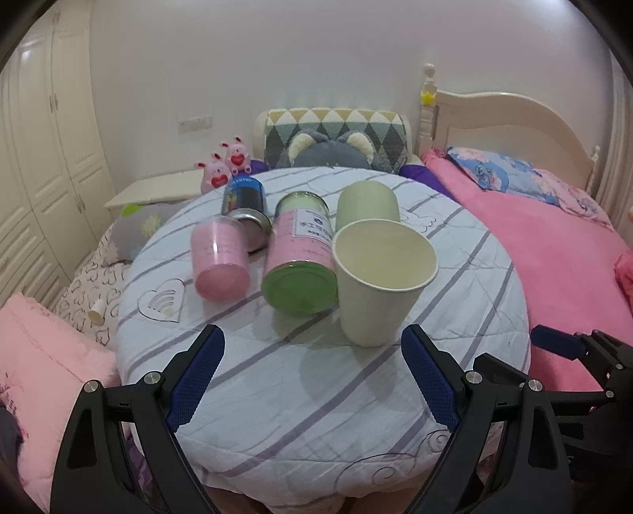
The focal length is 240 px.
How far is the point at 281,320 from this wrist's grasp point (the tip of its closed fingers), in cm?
8.8

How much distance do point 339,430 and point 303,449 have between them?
0.028m

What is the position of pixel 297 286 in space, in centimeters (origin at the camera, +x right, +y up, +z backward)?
(-1.1, -2.1, -19.3)

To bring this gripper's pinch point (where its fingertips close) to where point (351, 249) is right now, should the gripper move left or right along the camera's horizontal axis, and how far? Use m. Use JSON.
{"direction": "right", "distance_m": 0.029}

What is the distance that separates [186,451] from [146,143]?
1.757m

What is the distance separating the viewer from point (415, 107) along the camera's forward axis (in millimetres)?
994

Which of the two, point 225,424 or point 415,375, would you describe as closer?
point 415,375

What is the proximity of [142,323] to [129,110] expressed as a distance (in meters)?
1.718

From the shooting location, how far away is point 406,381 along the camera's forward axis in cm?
16.1

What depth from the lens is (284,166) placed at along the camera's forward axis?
99.5cm

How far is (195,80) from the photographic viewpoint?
972 millimetres

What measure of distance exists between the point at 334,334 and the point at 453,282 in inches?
5.83

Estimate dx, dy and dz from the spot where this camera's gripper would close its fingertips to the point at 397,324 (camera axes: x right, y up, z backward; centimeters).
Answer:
(6.2, -1.2, -3.6)

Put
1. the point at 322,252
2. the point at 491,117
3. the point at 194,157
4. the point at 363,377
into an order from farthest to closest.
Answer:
the point at 194,157
the point at 491,117
the point at 322,252
the point at 363,377

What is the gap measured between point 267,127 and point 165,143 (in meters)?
0.774

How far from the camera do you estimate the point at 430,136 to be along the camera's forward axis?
3.421 ft

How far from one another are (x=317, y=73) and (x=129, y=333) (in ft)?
4.153

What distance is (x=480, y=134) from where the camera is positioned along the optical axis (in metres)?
0.969

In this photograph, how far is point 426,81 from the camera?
854 millimetres

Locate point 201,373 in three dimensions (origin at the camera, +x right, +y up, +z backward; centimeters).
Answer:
(-4.4, -4.5, -8.2)

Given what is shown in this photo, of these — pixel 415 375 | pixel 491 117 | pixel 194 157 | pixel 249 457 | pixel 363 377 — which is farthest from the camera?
pixel 194 157

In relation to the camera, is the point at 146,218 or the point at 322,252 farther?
the point at 146,218

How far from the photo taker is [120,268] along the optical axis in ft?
2.974

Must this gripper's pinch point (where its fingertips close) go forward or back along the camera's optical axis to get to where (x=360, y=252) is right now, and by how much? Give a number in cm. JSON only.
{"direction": "forward", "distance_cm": 5.0}

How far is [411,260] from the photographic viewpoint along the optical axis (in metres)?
0.170

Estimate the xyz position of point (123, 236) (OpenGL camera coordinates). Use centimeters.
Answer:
(-92.3, 11.6, -93.1)

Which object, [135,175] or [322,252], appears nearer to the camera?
[322,252]
